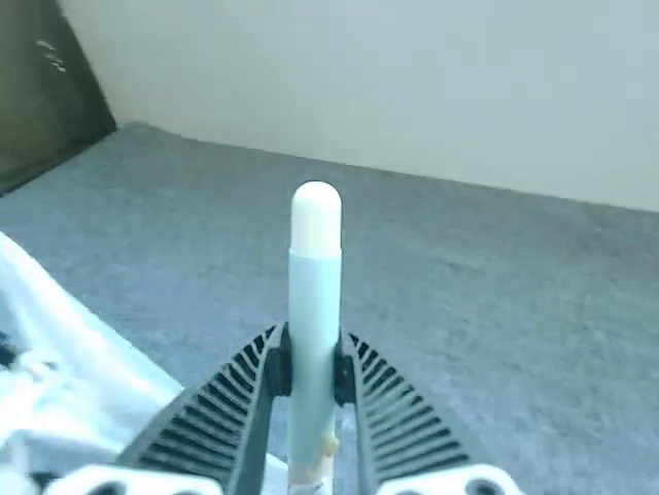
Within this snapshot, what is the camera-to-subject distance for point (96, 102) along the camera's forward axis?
71.5 centimetres

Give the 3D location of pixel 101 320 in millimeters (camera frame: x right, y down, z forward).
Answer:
(-205, 61, 398)

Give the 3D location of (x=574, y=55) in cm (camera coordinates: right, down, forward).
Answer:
(19.0, -15.7, 38.0)

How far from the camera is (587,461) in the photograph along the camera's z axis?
0.26 meters

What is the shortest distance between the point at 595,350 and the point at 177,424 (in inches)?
11.87

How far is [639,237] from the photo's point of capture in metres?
0.39

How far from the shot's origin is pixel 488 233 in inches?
16.66

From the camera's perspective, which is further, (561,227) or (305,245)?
(561,227)

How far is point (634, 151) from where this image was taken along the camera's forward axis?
399 millimetres

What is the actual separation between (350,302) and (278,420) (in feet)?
0.37

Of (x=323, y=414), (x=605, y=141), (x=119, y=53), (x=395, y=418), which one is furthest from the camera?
(x=119, y=53)

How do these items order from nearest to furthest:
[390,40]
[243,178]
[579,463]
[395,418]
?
[395,418], [579,463], [390,40], [243,178]

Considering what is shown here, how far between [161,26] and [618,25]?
0.50 meters

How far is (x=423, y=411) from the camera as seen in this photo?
0.10 meters

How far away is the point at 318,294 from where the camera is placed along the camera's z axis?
11.1 cm

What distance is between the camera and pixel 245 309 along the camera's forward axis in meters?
0.39

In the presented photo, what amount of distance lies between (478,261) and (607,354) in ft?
0.40

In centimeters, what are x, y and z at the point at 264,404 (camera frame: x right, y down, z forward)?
(-1.8, 3.5, 10.5)

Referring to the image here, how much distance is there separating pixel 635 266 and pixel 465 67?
0.22m

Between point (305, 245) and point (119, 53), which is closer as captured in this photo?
point (305, 245)

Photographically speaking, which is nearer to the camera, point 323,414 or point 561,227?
point 323,414

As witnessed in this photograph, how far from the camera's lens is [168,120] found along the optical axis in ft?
2.23

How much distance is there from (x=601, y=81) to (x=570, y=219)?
0.386ft
